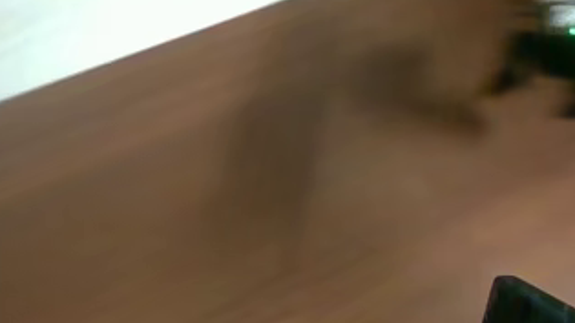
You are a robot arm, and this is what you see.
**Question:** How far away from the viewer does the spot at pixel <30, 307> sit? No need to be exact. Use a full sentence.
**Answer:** The distance between the lens and the spot at pixel <30, 307> is 60 cm.

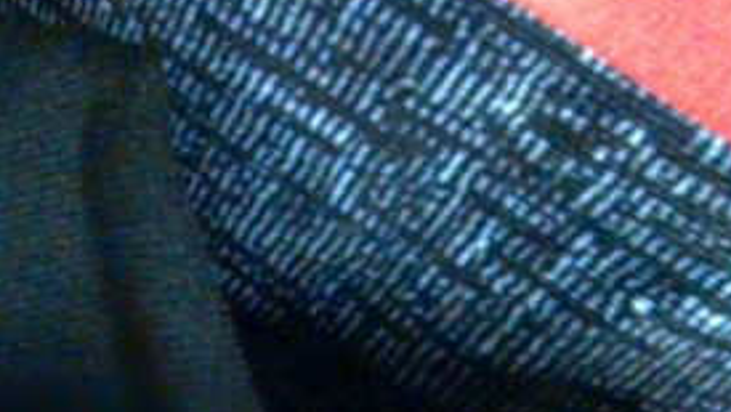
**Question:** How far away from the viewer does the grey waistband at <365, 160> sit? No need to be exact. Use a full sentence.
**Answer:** The distance between the lens and the grey waistband at <365, 160> is 7 cm.

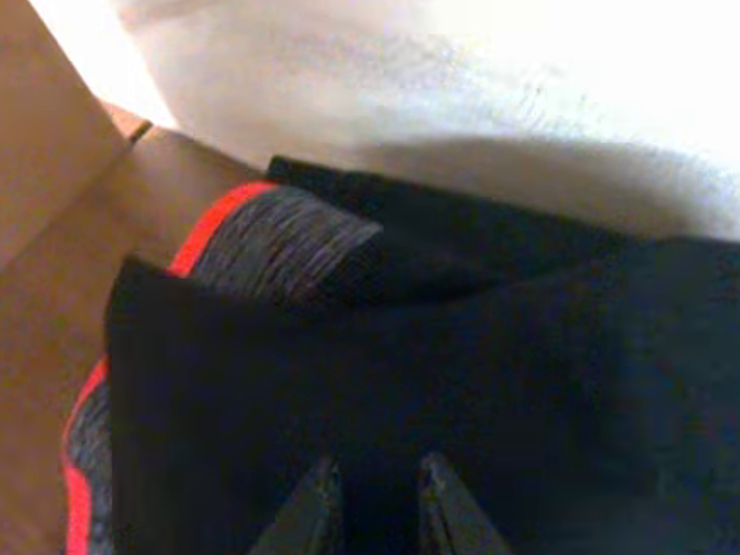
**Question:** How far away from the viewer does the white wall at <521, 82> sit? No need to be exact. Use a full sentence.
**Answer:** The distance between the lens and the white wall at <521, 82> is 20 cm.

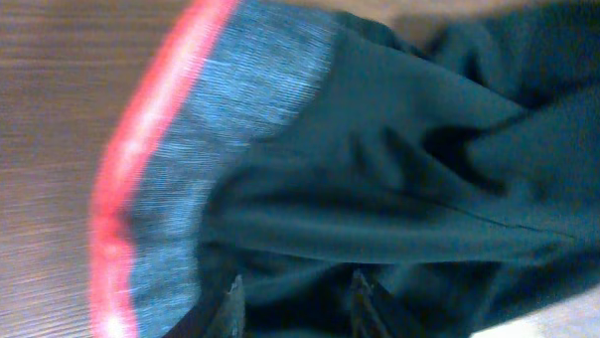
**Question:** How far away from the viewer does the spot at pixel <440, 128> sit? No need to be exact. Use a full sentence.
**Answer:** The distance between the lens and the spot at pixel <440, 128> is 20 cm.

